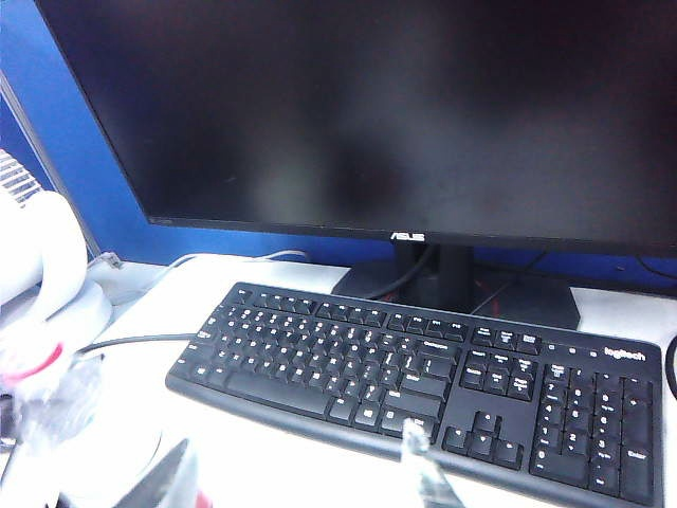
Prompt: How much distance separates the camera from the monitor located at x=348, y=107?
Response: ~0.358 metres

Prompt: Give me the range from the camera to the surface at x=181, y=482.
Response: ~0.091 metres

Prompt: Is the surface at x=25, y=285 nearer to the point the photo was taken from than the surface at x=290, y=477? (Y/N)
Response: N

Prompt: So how far away from us is the surface at x=84, y=214 in this picture?
Response: ~0.856 metres

Prompt: Estimate depth: the surface at x=237, y=182.
Response: ~0.453 metres

Prompt: Looking at this photo, what's the depth of the surface at x=642, y=430?
Response: ~0.348 metres

